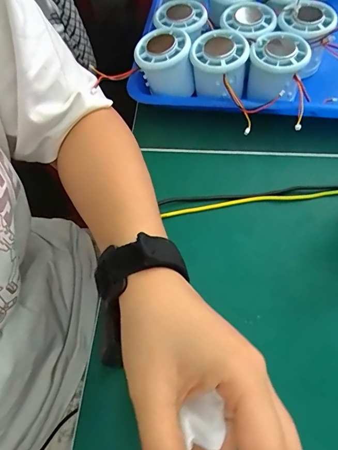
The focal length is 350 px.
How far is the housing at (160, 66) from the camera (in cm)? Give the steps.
Opposite edges: (163, 27), (163, 95)
True size ≈ 7.0 cm
Size in pixels = 95 - 27 = 68 px
Depth = focal length × true size / size in pixels = 350 × 7.0 / 68 = 36.0 cm
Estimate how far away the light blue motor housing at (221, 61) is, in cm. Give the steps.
Opposite edges: (219, 29), (219, 97)
True size ≈ 7.0 cm
Size in pixels = 97 - 29 = 68 px
Depth = focal length × true size / size in pixels = 350 × 7.0 / 68 = 36.0 cm
